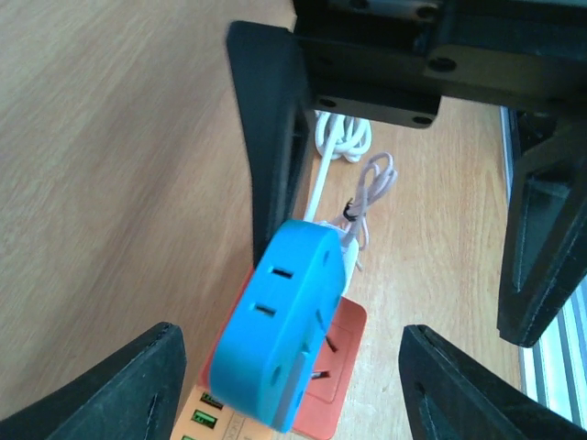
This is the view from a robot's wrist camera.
What distance separates point (254, 239) from the camera? Tell me briefly. Answer: Its depth is about 11.9 centimetres.
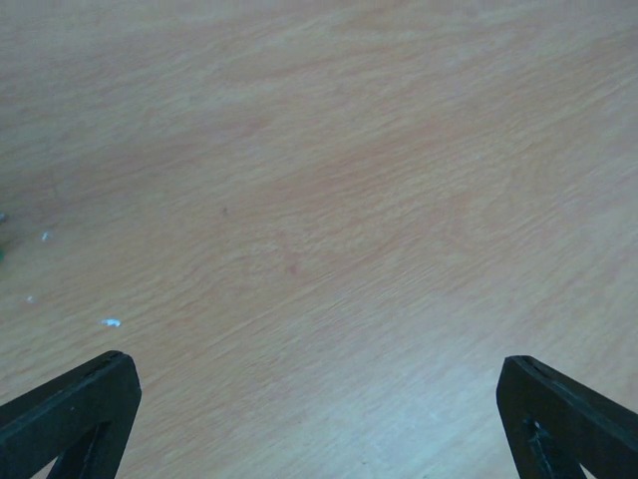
What distance separates point (265, 193) from the camera? Tell me briefly. Answer: Its depth is about 26.0 centimetres.
